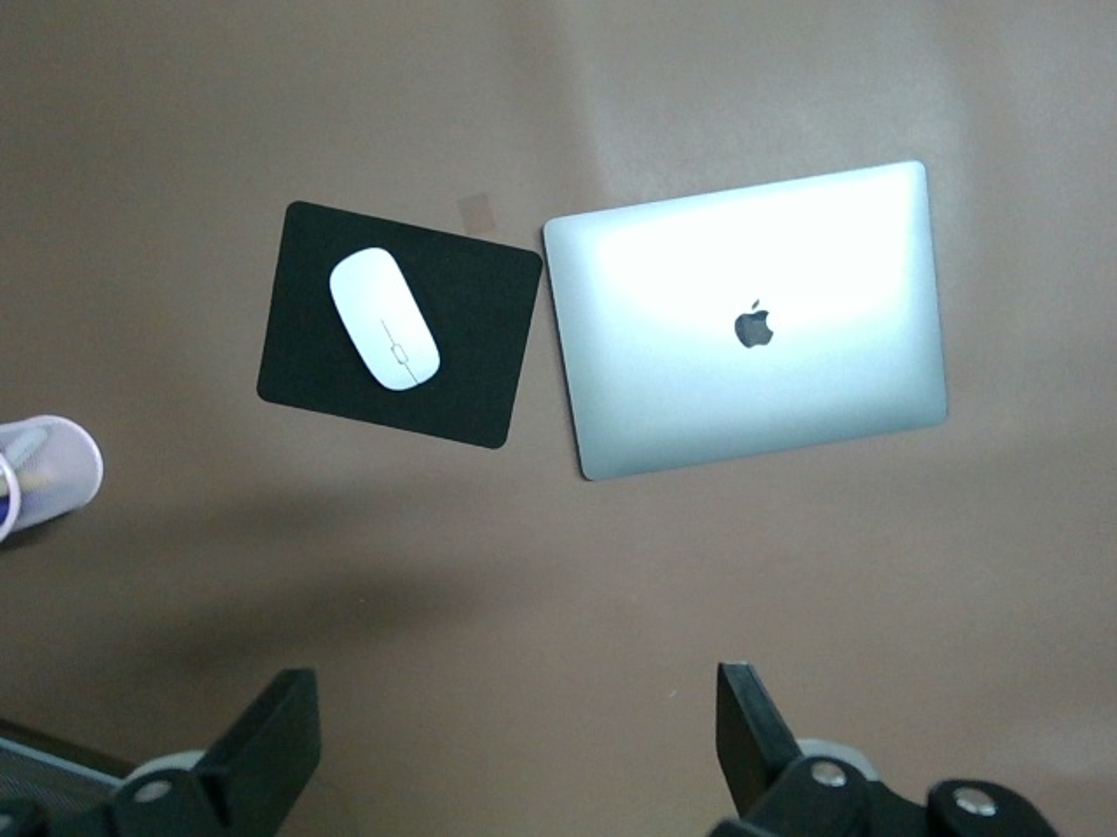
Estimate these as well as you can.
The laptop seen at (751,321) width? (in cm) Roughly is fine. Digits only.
21
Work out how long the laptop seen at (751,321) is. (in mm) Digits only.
304
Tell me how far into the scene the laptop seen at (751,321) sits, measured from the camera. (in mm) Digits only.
538
